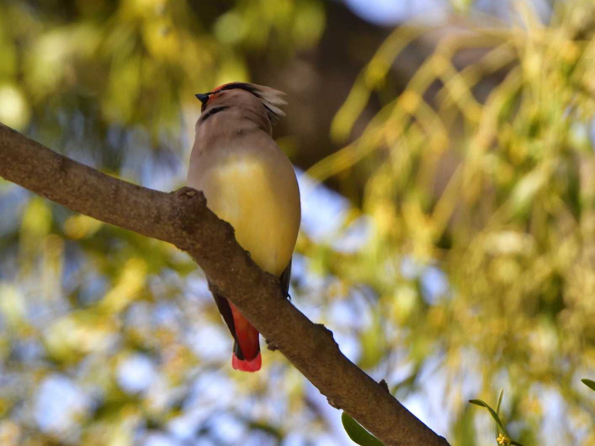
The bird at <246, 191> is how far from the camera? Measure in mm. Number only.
874
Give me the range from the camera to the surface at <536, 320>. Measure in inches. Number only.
47.6
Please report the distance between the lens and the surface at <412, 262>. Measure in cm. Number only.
123.8
